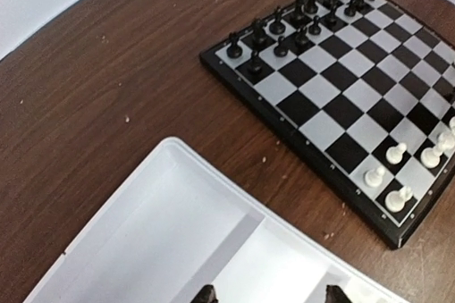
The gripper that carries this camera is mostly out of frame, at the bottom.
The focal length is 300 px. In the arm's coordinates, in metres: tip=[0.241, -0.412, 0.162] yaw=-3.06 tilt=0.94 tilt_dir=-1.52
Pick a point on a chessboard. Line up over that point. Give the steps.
Chessboard: pixel (351, 80)
Where the gripper would land: (264, 299)
Offset right in the picture ≈ 0.089 m
Offset up in the picture ≈ 0.208 m
Picture right, in the arm's axes = (cos(yaw), sin(yaw)) = (cos(-3.06), sin(-3.06)) = (-0.997, -0.082)
Picture up, in the arm's axes = (-sin(yaw), cos(yaw)) = (0.082, -0.997)
Move = offset right · picture right + offset up · picture up = 0.089 · (-0.997, -0.082) + 0.208 · (0.082, -0.997) = (-0.072, -0.215) m
Target = tip + move = (0.241, -0.412) + (-0.072, -0.215) = (0.169, -0.627) m
Distance to move = √((-0.072)² + (-0.215)²) = 0.227 m
Lined up already (within 0.02 m)? 0.227 ≥ 0.02, so no
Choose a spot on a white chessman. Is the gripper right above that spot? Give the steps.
White chessman: pixel (397, 199)
Where the gripper would land: (264, 299)
Offset right in the picture ≈ 0.114 m
Offset up in the picture ≈ 0.077 m
Picture right, in the arm's axes = (cos(yaw), sin(yaw)) = (cos(-3.06), sin(-3.06)) = (-0.997, -0.082)
Picture up, in the arm's axes = (-sin(yaw), cos(yaw)) = (0.082, -0.997)
Move = offset right · picture right + offset up · picture up = 0.114 · (-0.997, -0.082) + 0.077 · (0.082, -0.997) = (-0.107, -0.086) m
Target = tip + move = (0.241, -0.412) + (-0.107, -0.086) = (0.134, -0.498) m
Distance to move = √((-0.107)² + (-0.086)²) = 0.137 m
Lined up (within 0.02 m)? 0.137 ≥ 0.02, so no
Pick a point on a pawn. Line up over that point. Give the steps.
Pawn: pixel (315, 29)
Where the gripper would land: (264, 299)
Offset right in the picture ≈ 0.057 m
Offset up in the picture ≈ 0.281 m
Picture right, in the arm's axes = (cos(yaw), sin(yaw)) = (cos(-3.06), sin(-3.06)) = (-0.997, -0.082)
Picture up, in the arm's axes = (-sin(yaw), cos(yaw)) = (0.082, -0.997)
Move = offset right · picture right + offset up · picture up = 0.057 · (-0.997, -0.082) + 0.281 · (0.082, -0.997) = (-0.034, -0.285) m
Target = tip + move = (0.241, -0.412) + (-0.034, -0.285) = (0.207, -0.697) m
Distance to move = √((-0.034)² + (-0.285)²) = 0.287 m
Lined up already (within 0.02 m)? 0.287 ≥ 0.02, so no
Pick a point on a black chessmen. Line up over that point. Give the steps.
Black chessmen: pixel (234, 50)
Where the gripper would land: (264, 299)
Offset right in the picture ≈ -0.035 m
Offset up in the picture ≈ 0.242 m
Picture right, in the arm's axes = (cos(yaw), sin(yaw)) = (cos(-3.06), sin(-3.06)) = (-0.997, -0.082)
Picture up, in the arm's axes = (-sin(yaw), cos(yaw)) = (0.082, -0.997)
Move = offset right · picture right + offset up · picture up = -0.035 · (-0.997, -0.082) + 0.242 · (0.082, -0.997) = (0.055, -0.238) m
Target = tip + move = (0.241, -0.412) + (0.055, -0.238) = (0.296, -0.650) m
Distance to move = √(0.055² + (-0.238)²) = 0.244 m
Lined up already (within 0.02 m)? 0.244 ≥ 0.02, so no
